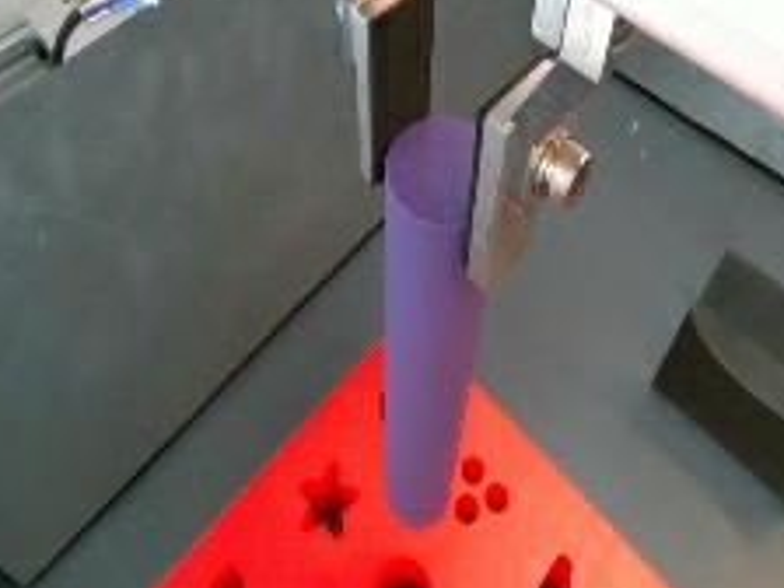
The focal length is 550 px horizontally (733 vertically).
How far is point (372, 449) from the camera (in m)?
0.36
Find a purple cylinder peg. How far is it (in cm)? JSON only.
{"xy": [432, 313], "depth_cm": 16.5}
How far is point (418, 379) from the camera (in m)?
0.19
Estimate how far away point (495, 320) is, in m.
0.46
